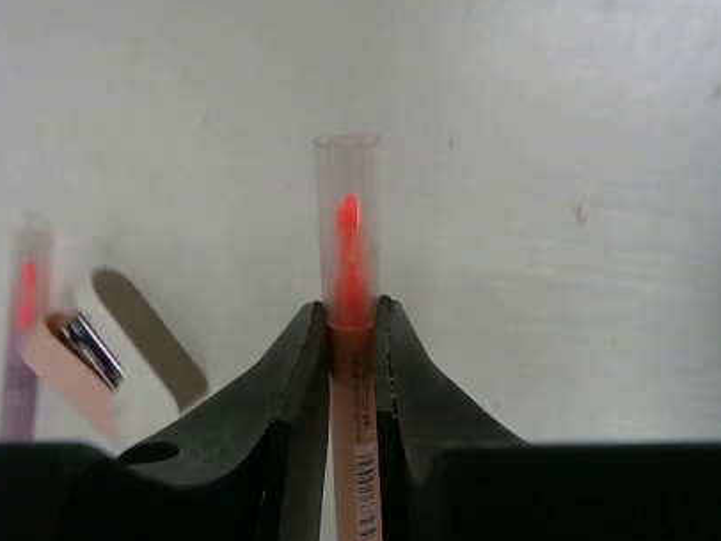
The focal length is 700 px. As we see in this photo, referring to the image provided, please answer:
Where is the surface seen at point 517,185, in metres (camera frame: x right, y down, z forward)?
(0.054, -0.029, 0.237)

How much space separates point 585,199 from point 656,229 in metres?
0.025

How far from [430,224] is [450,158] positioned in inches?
0.94

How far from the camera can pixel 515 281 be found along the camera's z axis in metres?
0.242

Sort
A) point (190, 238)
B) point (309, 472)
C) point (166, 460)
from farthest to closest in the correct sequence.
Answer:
point (190, 238)
point (309, 472)
point (166, 460)

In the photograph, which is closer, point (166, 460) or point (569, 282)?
point (166, 460)

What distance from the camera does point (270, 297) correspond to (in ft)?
0.851

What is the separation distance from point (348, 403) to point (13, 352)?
0.637 feet

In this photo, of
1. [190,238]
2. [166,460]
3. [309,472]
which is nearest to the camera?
[166,460]

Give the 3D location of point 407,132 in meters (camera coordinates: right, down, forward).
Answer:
(0.016, -0.048, 0.242)

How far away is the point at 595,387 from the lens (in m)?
0.242

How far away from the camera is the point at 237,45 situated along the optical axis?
0.249m

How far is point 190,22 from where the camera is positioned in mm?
250

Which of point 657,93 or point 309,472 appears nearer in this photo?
point 309,472

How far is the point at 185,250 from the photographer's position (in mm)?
263

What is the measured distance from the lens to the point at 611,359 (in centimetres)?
24.0

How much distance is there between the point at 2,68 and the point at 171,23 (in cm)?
7.1

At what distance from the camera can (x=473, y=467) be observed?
34 mm

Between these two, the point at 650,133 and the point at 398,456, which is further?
the point at 650,133

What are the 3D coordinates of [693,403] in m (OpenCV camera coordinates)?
(0.113, 0.045, 0.236)

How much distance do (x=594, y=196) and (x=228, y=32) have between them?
14.1 cm

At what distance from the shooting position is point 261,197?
255mm

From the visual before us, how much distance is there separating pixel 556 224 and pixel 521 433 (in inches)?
2.95
